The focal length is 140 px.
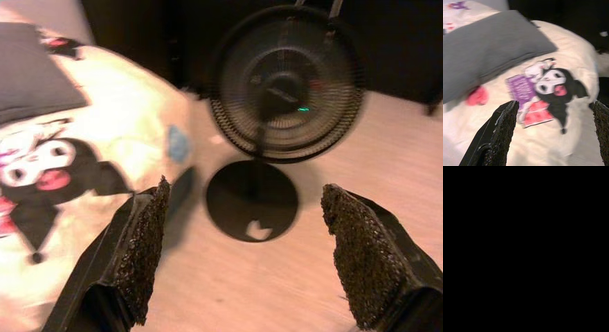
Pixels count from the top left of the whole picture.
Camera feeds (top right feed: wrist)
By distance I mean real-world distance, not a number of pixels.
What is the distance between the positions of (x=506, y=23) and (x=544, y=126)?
37.5 cm

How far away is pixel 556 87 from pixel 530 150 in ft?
0.619

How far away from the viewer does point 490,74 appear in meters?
0.439

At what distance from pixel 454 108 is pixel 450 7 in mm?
732

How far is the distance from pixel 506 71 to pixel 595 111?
1.283 feet

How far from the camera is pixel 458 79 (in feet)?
1.265

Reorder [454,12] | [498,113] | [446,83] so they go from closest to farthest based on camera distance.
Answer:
[498,113], [446,83], [454,12]

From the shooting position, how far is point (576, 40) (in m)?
0.548

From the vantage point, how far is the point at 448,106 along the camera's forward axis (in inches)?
16.72

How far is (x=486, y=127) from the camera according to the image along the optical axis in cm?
7.9

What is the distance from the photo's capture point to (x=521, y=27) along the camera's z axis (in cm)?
50.8

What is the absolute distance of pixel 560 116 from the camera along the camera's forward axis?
0.385 m

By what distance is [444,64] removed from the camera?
15.76 inches

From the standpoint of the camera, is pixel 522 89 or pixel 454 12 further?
pixel 454 12

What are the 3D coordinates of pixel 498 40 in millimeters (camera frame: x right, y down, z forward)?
(-87, -132, 448)

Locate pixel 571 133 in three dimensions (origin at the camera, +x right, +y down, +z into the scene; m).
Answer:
(0.130, 0.146, 0.391)
